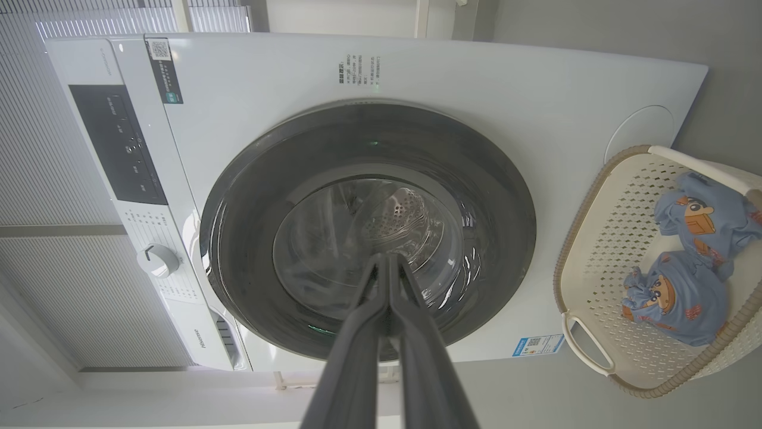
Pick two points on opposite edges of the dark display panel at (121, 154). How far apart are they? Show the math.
Actual size: about 14.9 cm
Edges: (96, 84), (139, 202)
Apparent size = sqrt((139 - 96)^2 + (202 - 84)^2) = 126 px
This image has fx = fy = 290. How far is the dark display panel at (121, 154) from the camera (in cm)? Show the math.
Depth = focal length * actual size / apparent size = 290 * 14.9 / 126 = 34.3 cm
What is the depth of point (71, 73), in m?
0.31
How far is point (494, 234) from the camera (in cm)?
41.6
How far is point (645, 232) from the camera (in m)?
0.45
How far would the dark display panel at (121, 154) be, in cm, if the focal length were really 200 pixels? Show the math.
Depth = focal length * actual size / apparent size = 200 * 14.9 / 126 = 23.7 cm
